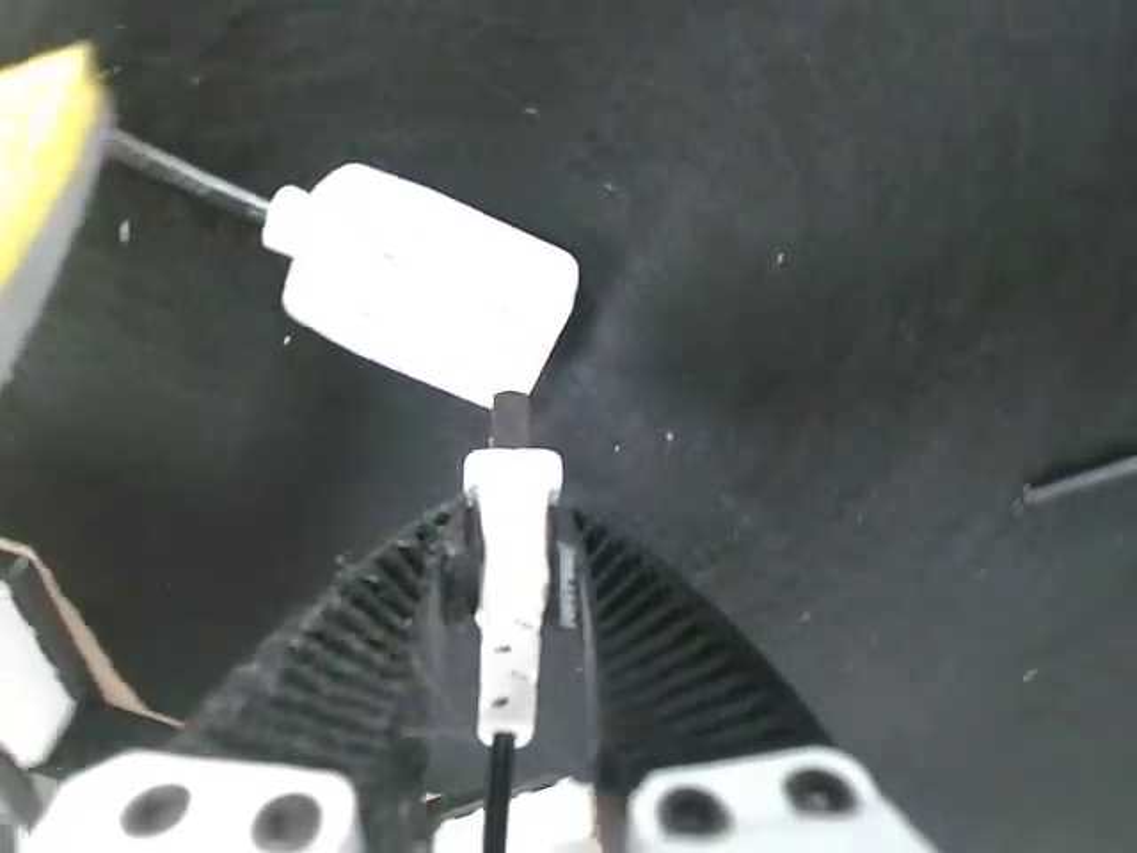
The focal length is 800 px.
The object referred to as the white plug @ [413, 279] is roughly 5.7 cm long.
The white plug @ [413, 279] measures 3.3 cm across.
